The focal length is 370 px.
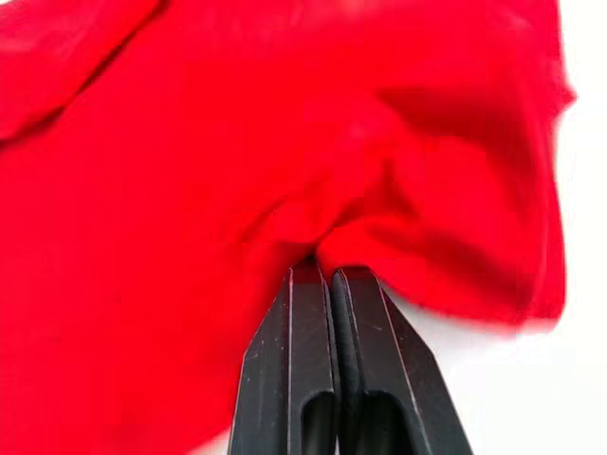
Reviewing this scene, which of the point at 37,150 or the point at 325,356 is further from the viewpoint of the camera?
the point at 37,150

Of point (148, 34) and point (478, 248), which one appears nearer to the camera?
point (478, 248)

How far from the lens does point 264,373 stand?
0.06m

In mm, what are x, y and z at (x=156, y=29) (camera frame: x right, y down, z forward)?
(-55, -72, 136)

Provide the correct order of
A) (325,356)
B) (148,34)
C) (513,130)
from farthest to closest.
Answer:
1. (148,34)
2. (513,130)
3. (325,356)

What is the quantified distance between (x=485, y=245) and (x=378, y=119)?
39mm

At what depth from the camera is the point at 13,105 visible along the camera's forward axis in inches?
5.45

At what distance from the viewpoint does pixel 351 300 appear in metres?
0.07

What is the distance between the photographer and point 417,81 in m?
0.09

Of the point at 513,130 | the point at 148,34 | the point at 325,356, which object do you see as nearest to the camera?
the point at 325,356

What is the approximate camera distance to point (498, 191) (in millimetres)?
83

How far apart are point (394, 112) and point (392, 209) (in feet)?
0.08

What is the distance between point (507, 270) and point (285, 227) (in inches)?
2.00

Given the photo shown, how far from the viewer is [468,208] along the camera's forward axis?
83mm

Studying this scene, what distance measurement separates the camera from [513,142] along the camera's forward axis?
0.08 meters

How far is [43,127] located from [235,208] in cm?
9.7

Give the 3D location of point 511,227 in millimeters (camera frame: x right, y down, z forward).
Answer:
(45, 1, 81)

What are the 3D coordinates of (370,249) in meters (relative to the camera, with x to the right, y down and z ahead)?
(0.015, 0.006, 0.086)

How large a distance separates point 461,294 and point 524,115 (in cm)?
4.2

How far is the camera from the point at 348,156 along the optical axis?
3.60 inches

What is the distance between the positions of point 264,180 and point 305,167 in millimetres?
12

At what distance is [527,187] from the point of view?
8.2cm

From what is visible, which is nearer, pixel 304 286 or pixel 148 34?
pixel 304 286
